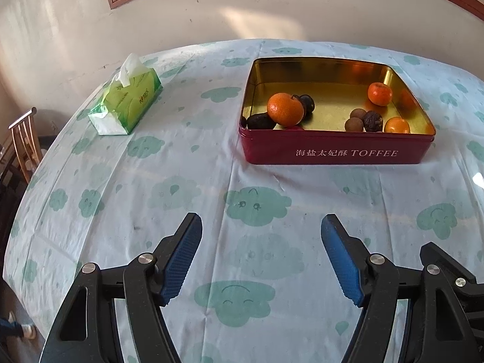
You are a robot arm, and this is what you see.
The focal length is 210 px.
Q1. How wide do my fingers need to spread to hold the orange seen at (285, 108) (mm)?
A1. Around 43 mm, I'd say.

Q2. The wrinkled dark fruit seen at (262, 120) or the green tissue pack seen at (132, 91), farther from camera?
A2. The green tissue pack is farther.

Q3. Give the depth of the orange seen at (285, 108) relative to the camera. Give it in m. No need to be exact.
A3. It's about 0.22 m away.

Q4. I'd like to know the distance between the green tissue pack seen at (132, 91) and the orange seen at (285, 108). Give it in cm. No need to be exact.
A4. That's roughly 27 cm.

